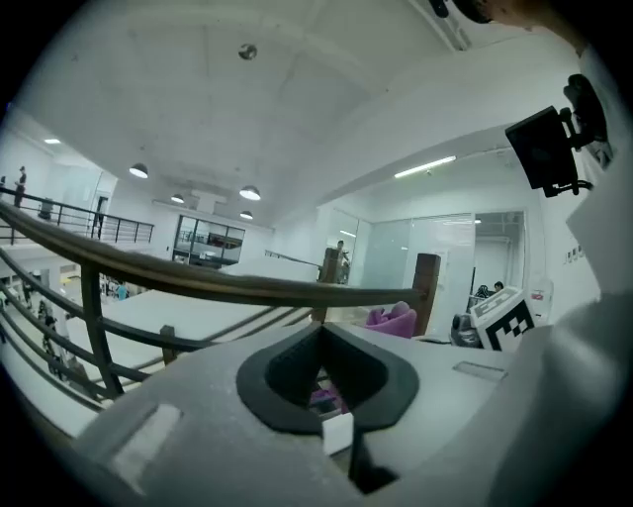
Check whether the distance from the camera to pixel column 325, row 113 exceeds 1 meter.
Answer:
yes
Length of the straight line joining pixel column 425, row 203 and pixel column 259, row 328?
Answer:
roughly 3.68 meters
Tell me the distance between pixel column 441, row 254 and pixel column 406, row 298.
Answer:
roughly 2.35 meters
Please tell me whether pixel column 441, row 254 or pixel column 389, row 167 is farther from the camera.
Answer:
pixel column 441, row 254
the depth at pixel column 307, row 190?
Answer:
roughly 3.18 meters
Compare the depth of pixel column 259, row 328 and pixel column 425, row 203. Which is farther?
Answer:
pixel column 425, row 203
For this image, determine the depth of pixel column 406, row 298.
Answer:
roughly 0.74 meters
